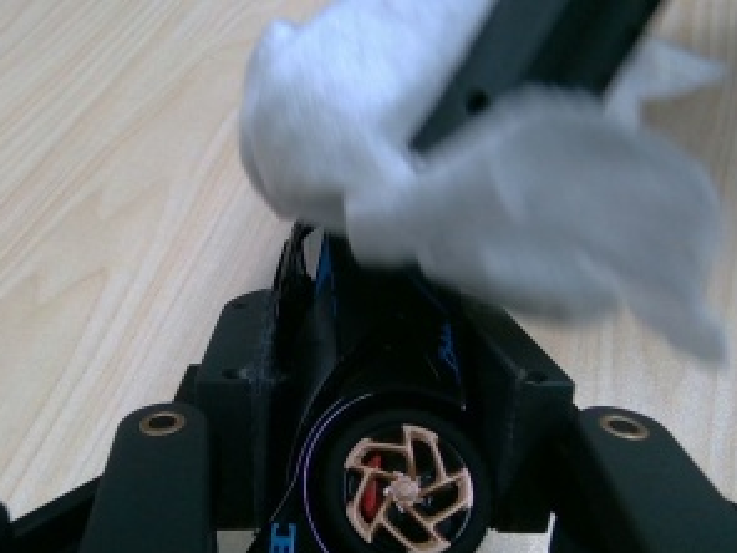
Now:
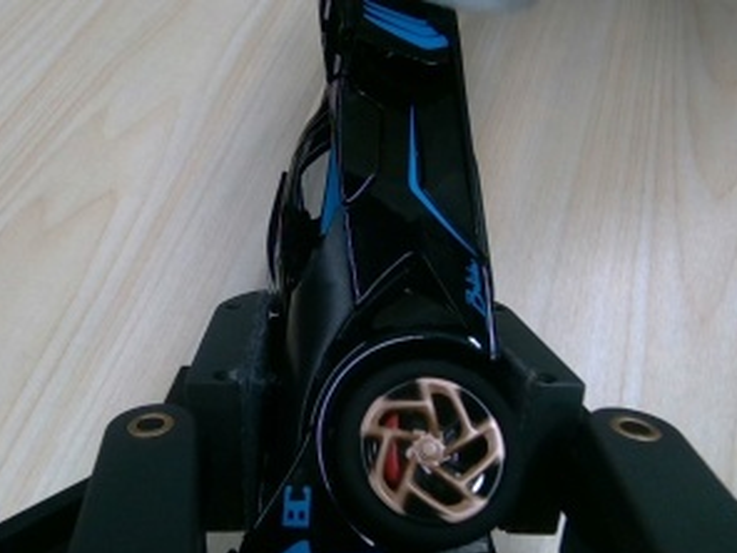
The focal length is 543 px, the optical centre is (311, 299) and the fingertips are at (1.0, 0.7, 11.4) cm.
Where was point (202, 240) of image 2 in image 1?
[188, 317]
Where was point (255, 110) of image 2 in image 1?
[240, 193]
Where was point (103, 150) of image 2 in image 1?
[96, 230]
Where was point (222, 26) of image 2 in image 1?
[212, 113]
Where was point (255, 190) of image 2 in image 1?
[240, 269]
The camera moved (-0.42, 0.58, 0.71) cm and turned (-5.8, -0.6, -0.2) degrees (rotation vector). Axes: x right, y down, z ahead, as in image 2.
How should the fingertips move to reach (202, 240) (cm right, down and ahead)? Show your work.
In image 1: (188, 317)
Lens distortion: small
Corrected for the turn = (188, 317) rotated by (5.8, 0.6, 0.2) degrees = (194, 262)
Parallax in y = 262 − 240 = 22 px
Pixels from centre = 262 − 299 = -37 px
Depth = (focal length × move down − pixels from centre × move ahead) ÷ parallax = (543 × 0.58 − (-37) × 0.71) ÷ 22 = (314.94 − (-26.27)) ÷ 22 = 341.21 ÷ 22 = 15.5 cm
Right of the camera = (x − centre x) × depth ÷ focal length = (202 − 311) × 15.5 ÷ 543 = -3.1 cm
Down from the camera = (y − centre y) × depth ÷ focal length = (240 − 299) × 15.5 ÷ 543 = -1.7 cm
From the fingertips = (right, down, depth) − fingertips = (-3.1, -1.7, 15.5) − (1.0, 0.7, 11.4) = (-4.1, -2.4, 4.1) cm
If I closed now, would that point be between the fingertips? no
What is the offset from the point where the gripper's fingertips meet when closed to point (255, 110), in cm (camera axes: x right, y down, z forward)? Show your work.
In image 1: (240, 193)
Lens distortion: small
Corrected for the turn = (240, 193) rotated by (5.8, 0.6, 0.2) degrees = (245, 135)
Parallax in y = 135 − 110 = 25 px
Pixels from centre = 135 − 299 = -164 px
Depth = (focal length × move down − pixels from centre × move ahead) ÷ parallax = (543 × 0.58 − (-164) × 0.71) ÷ 25 = (314.94 − (-116.44)) ÷ 25 = 431.38 ÷ 25 = 17.3 cm
Right of the camera = (x − centre x) × depth ÷ focal length = (255 − 311) × 17.3 ÷ 543 = -1.8 cm
Down from the camera = (y − centre y) × depth ÷ focal length = (110 − 299) × 17.3 ÷ 543 = -6.0 cm
From the fingertips = (right, down, depth) − fingertips = (-1.8, -6.0, 17.3) − (1.0, 0.7, 11.4) = (-2.8, -6.7, 5.9) cm
If I closed now, would that point be between the fingertips? no
